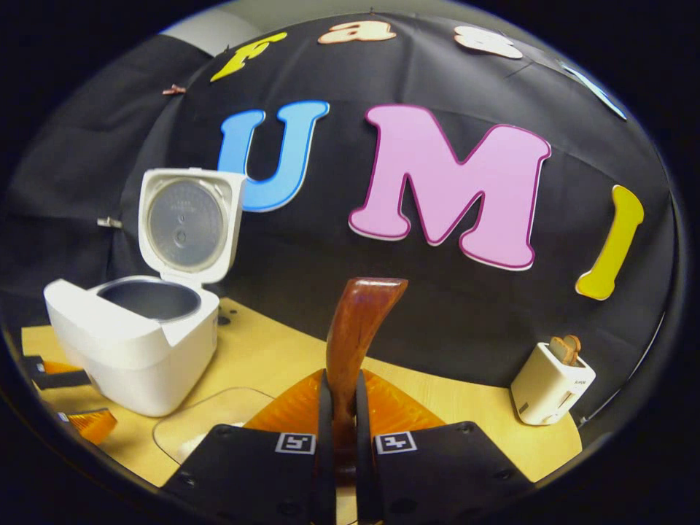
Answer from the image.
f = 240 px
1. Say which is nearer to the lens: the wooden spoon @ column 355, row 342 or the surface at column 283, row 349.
wooden spoon @ column 355, row 342
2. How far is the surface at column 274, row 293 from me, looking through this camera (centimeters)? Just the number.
56.8
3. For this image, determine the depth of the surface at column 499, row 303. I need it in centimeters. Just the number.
38.9
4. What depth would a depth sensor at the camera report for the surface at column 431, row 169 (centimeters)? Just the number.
36.9
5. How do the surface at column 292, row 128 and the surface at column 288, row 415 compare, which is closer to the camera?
surface at column 288, row 415
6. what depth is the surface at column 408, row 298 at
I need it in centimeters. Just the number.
45.2
